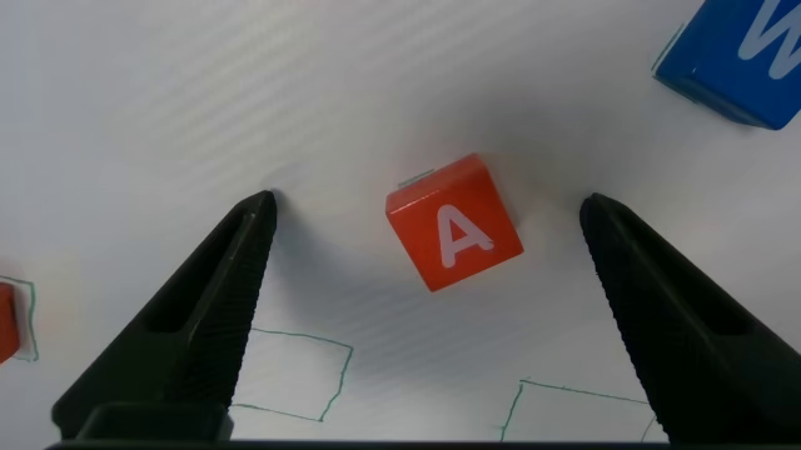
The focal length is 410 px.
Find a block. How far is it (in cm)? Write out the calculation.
Pixel: (446, 211)
Endpoints: (429, 175), (475, 272)
Size in the image = sqrt((475 - 429)^2 + (272 - 175)^2) = 107 px
Physical size ≈ 3.1 cm
Distance = focal length * physical size / size in the image = 410 * 3.1 / 107 = 11.9 cm
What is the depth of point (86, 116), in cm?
11.6
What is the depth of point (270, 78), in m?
0.111
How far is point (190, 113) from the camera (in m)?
0.115
